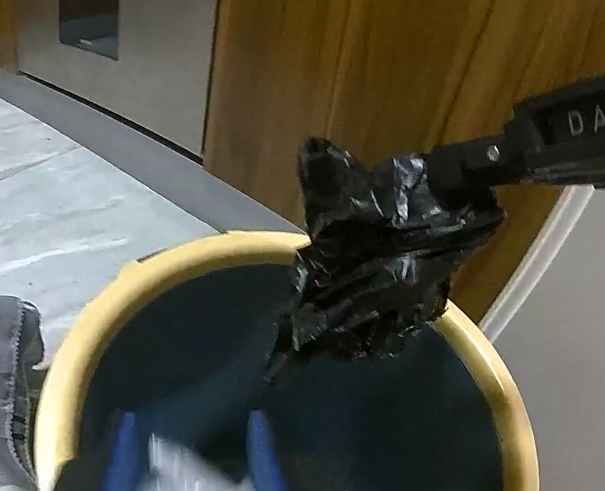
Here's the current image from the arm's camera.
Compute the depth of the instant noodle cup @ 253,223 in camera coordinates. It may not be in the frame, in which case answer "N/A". N/A
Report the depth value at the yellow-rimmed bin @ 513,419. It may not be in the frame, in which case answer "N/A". Approximately 0.228 metres.
